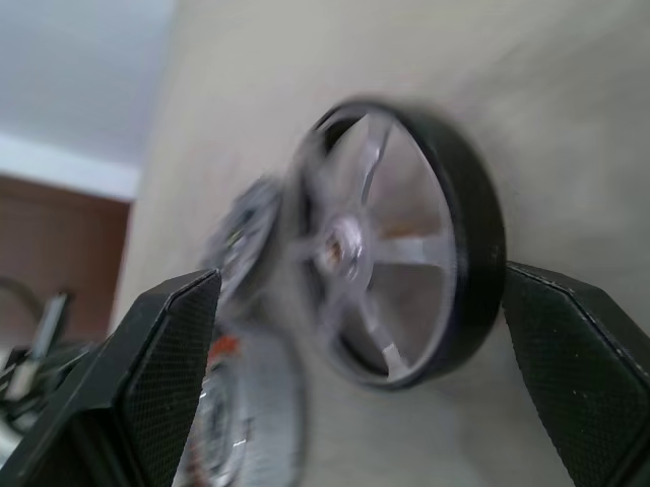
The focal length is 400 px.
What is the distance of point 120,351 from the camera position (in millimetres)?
62

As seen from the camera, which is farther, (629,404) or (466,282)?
(466,282)

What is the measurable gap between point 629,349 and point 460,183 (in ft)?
0.157

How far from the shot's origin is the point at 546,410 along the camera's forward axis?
0.079 meters

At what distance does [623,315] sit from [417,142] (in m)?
0.058

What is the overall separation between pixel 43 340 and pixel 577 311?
28.1 centimetres

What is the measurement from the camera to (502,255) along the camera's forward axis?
0.317ft

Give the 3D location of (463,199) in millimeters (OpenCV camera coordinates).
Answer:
(34, -10, 93)

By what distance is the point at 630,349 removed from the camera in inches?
2.39

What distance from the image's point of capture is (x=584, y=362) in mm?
67

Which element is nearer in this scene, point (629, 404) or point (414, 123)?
point (629, 404)

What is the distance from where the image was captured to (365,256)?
0.130m

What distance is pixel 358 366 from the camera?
13.2cm

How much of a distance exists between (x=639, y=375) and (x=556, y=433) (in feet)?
0.084

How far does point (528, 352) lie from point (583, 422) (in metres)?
0.019

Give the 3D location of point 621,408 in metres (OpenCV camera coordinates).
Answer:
(0.046, 0.025, 0.059)

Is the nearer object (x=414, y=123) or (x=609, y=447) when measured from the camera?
(x=609, y=447)

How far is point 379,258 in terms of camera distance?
125 millimetres

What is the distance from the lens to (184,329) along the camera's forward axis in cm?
7.8

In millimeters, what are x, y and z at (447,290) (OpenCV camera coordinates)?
(30, 12, 94)

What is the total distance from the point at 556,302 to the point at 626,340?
0.014m
